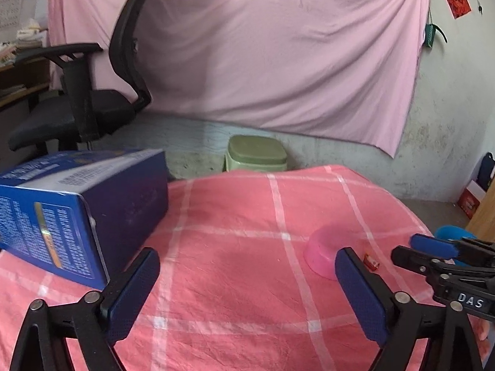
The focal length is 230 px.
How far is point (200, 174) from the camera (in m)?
1.130
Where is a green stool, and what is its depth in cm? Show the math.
Location: (256, 155)
Edge pixels: (225, 152), (287, 153)
Size in pixels = √((287 - 225)² + (153 - 152)²) = 62 px
Physical size ≈ 24.1 cm
Distance from the camera = focal length · physical size / size in pixels = 230 · 24.1 / 62 = 89.4 cm
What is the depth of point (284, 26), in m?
0.728
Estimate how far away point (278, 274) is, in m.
0.161
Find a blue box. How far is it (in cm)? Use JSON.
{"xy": [72, 218], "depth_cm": 9.8}
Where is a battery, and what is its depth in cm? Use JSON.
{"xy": [371, 262], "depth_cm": 17.9}
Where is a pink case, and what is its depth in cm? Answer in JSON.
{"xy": [324, 252], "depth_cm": 16.8}
